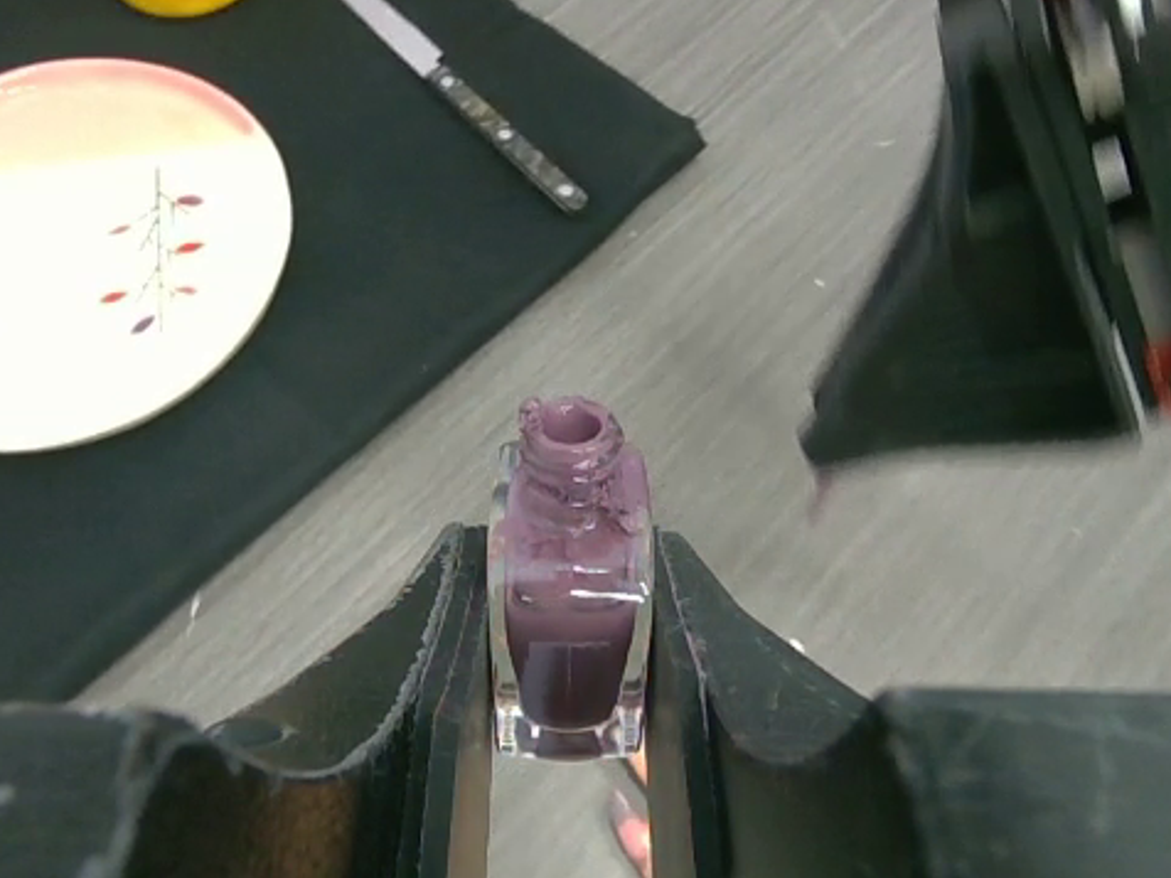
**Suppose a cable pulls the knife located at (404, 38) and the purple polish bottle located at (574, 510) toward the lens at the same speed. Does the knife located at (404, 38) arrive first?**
No

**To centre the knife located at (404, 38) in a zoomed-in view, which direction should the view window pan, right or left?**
Left

